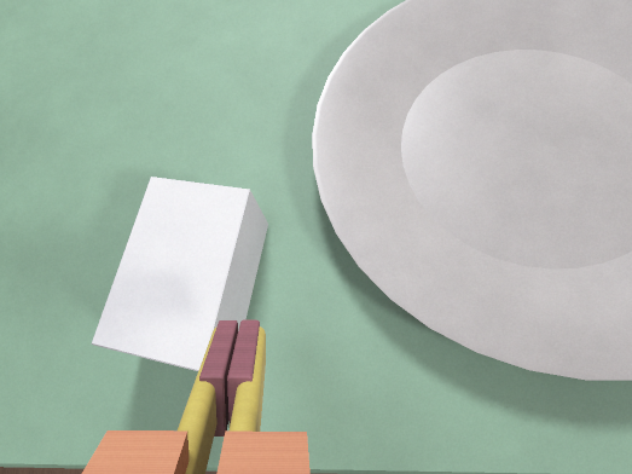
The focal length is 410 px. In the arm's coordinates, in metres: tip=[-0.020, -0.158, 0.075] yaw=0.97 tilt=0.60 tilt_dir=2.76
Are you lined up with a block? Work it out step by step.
Block: at (183, 271)
Spot straight below the gripper: (281, 358)
Offset right in the image ≈ -0.040 m
Offset up in the image ≈ 0.037 m
Image right, in the arm's axes = (cos(yaw), sin(yaw)) = (cos(0.97), sin(0.97)) = (0.565, 0.825)
Image up, in the arm's axes = (-sin(yaw), cos(yaw)) = (-0.825, 0.565)
Move = offset right × image right + offset up × image up = -0.040 × (0.565, 0.825) + 0.037 × (-0.825, 0.565) = (-0.053, -0.012) m
New position = tip + move = (-0.020, -0.158) + (-0.053, -0.012) = (-0.073, -0.170) m
Distance to move = √((-0.053)² + (-0.012)²) = 0.054 m
Lined up (within 0.02 m)? 0.054 ≥ 0.02, so no
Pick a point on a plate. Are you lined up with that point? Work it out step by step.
Plate: at (508, 166)
Spot straight below the gripper: (281, 358)
Offset right in the image ≈ 0.135 m
Offset up in the image ≈ 0.104 m
Image right, in the arm's axes = (cos(yaw), sin(yaw)) = (cos(0.97), sin(0.97)) = (0.565, 0.825)
Image up, in the arm's axes = (-sin(yaw), cos(yaw)) = (-0.825, 0.565)
Move = offset right × image right + offset up × image up = 0.135 × (0.565, 0.825) + 0.104 × (-0.825, 0.565) = (-0.010, 0.170) m
New position = tip + move = (-0.020, -0.158) + (-0.010, 0.170) = (-0.030, 0.012) m
Distance to move = √((-0.010)² + 0.170²) = 0.170 m
Lined up (within 0.02 m)? 0.170 ≥ 0.02, so no
